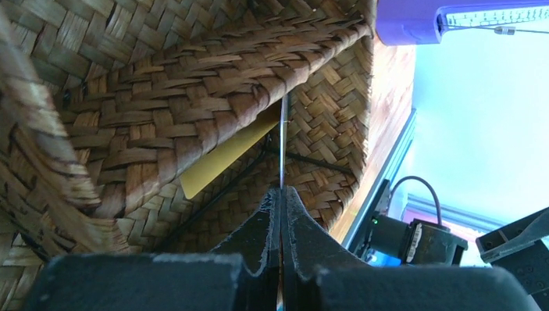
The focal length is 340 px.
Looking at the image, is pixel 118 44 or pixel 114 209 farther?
pixel 118 44

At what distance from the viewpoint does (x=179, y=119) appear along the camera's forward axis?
0.10 m

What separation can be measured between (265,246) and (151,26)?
118mm

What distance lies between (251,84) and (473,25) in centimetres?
37.3

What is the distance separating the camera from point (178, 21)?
6.34 inches

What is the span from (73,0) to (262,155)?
0.488 ft

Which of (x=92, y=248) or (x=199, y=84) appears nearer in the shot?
(x=92, y=248)

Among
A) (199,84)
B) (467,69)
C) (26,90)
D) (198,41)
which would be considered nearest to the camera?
(26,90)

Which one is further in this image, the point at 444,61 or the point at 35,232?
the point at 444,61

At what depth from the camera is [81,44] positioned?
0.13 m

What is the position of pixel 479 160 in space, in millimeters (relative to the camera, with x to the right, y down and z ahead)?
(459, 11, 736)

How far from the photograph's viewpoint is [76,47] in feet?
0.41

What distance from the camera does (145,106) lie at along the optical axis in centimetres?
10.7

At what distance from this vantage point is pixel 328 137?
0.704ft

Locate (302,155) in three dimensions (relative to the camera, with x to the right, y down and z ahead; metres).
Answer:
(0.019, 0.000, 0.229)

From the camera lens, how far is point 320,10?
178 mm

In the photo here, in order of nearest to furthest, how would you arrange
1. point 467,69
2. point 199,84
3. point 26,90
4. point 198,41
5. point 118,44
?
point 26,90, point 199,84, point 118,44, point 198,41, point 467,69

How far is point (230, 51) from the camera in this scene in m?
0.14

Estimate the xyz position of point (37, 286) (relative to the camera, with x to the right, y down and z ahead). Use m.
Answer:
(-0.022, 0.012, 0.032)

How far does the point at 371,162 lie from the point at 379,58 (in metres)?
0.16

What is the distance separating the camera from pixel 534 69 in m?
0.56

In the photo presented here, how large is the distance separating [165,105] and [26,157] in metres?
0.05

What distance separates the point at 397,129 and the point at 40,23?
0.59 meters
